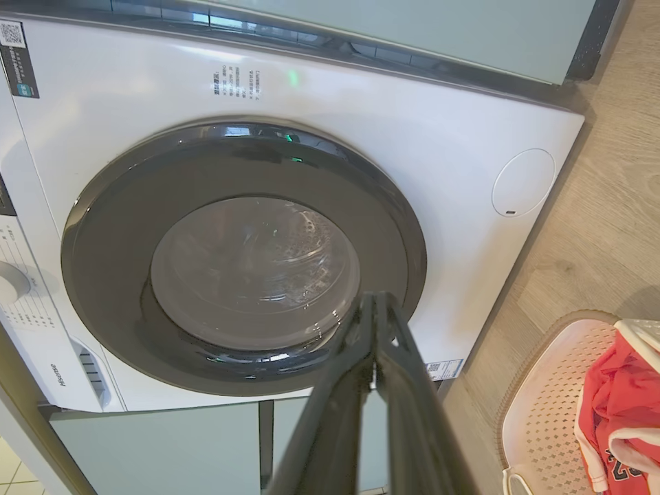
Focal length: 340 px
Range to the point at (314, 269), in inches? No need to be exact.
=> 22 inches
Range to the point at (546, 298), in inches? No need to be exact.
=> 22 inches
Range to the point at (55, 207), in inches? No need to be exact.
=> 17 inches
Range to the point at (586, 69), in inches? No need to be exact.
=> 17 inches
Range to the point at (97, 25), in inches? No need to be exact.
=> 14 inches
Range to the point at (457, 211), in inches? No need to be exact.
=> 20 inches
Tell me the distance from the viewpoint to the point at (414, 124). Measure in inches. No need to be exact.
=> 17 inches
